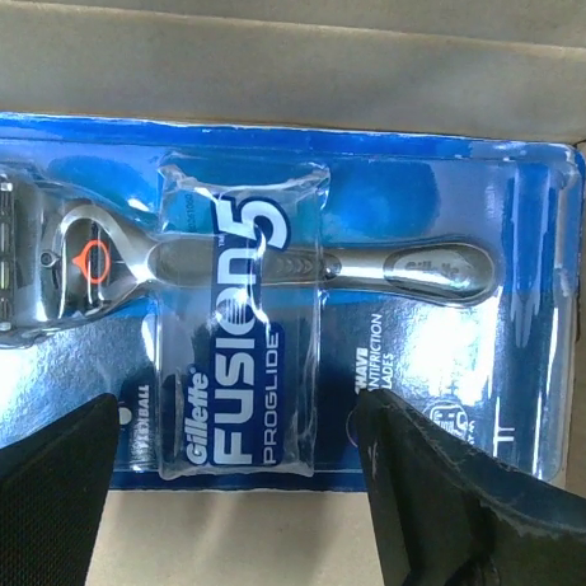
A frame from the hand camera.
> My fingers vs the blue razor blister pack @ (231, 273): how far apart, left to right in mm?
Left by 3 millimeters
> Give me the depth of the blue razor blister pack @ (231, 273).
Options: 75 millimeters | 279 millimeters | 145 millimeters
145 millimeters
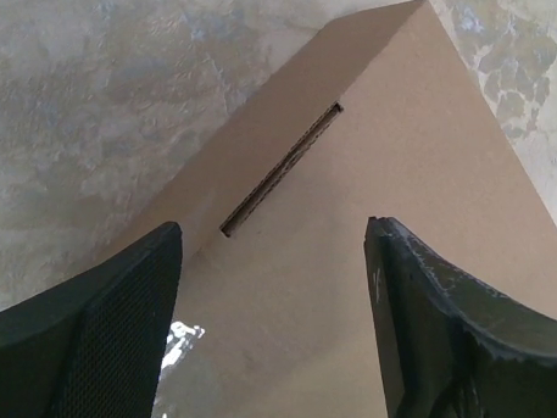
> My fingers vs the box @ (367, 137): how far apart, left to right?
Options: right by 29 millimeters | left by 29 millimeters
right by 29 millimeters
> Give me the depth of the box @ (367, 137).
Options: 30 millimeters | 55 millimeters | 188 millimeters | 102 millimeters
188 millimeters
